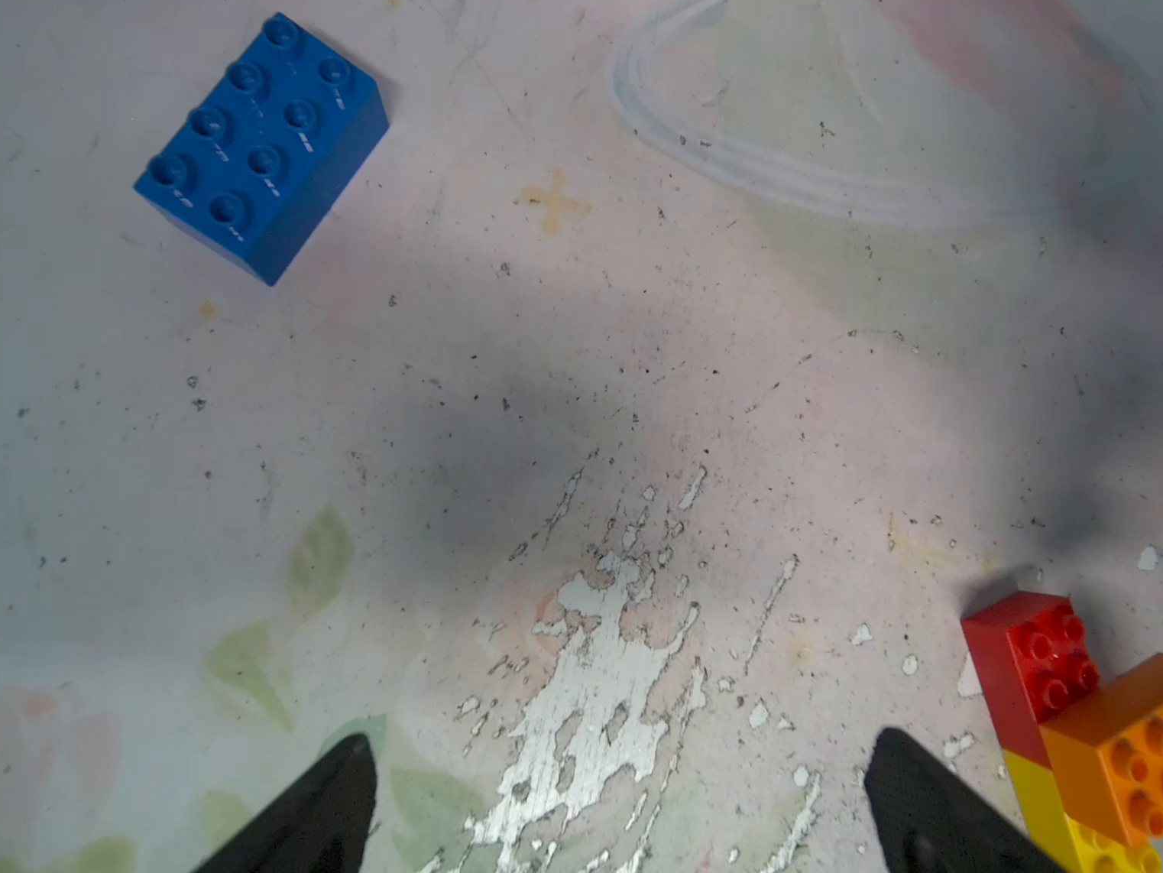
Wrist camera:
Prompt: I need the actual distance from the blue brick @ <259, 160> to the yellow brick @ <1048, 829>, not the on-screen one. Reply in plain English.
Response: I get 32.8 centimetres.

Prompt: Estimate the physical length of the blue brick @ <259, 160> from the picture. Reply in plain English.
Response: close to 6.3 centimetres

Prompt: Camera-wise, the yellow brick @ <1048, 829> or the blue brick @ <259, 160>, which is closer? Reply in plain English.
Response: That would be the blue brick.

